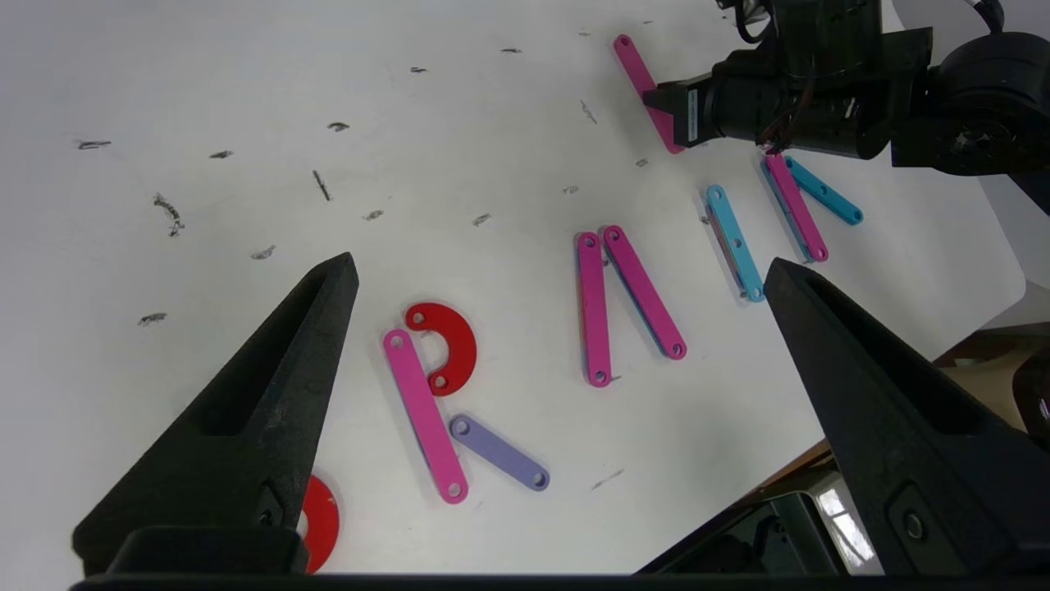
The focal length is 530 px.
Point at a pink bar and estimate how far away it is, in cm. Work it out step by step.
Location: (588, 245)
Edge pixels: (586, 232), (600, 387)
Size in pixels = √((600 - 586)² + (387 - 232)²) = 156 px
Actual size ≈ 13.0 cm
Distance = focal length × actual size / size in pixels = 530 × 13.0 / 156 = 44.2 cm
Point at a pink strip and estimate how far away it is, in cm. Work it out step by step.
Location: (428, 423)
Edge pixels: (392, 330), (458, 502)
Size in pixels = √((458 - 392)² + (502 - 330)²) = 184 px
Actual size ≈ 13.2 cm
Distance = focal length × actual size / size in pixels = 530 × 13.2 / 184 = 38.0 cm
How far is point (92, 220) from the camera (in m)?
0.344
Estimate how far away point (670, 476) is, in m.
0.444
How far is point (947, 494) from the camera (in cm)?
7.0
